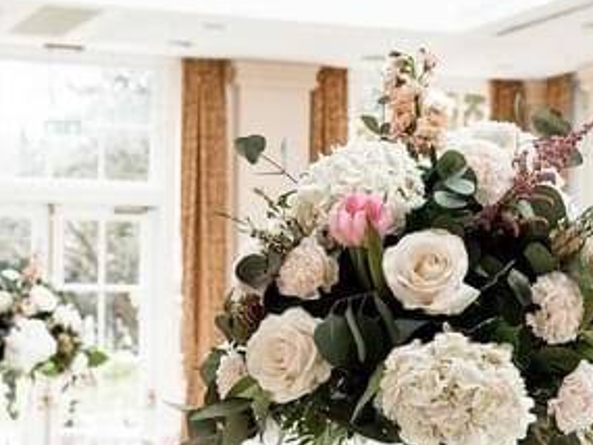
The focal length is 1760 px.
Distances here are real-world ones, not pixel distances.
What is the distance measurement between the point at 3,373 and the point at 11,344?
20cm

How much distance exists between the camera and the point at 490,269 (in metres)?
2.43

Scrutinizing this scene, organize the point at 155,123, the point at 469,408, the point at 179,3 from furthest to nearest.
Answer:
the point at 155,123 → the point at 179,3 → the point at 469,408

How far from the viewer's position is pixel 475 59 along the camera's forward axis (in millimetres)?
14075

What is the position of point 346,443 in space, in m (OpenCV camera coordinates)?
(0.07, 0.32, 2.52)

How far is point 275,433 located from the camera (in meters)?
2.58

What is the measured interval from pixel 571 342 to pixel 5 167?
11985 mm

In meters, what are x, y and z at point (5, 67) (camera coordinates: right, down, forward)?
(-2.27, -1.21, 14.10)

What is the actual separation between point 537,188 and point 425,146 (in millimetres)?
180

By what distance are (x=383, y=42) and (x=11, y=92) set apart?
9.91ft

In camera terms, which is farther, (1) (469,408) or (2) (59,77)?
(2) (59,77)

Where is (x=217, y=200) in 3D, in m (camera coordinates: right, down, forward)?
(-0.62, -0.17, 14.17)

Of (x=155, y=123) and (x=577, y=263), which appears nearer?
(x=577, y=263)

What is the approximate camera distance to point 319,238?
247cm

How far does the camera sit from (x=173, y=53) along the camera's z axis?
46.1 ft

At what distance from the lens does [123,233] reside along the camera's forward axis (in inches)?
562

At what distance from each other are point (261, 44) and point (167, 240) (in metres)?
1.85

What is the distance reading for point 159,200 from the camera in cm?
1433

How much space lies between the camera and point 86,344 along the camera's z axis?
7726 mm

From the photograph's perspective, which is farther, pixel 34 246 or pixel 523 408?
pixel 34 246

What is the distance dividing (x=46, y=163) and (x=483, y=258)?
39.3 ft

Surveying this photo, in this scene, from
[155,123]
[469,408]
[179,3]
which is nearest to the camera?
[469,408]

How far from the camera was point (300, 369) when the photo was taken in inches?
92.6
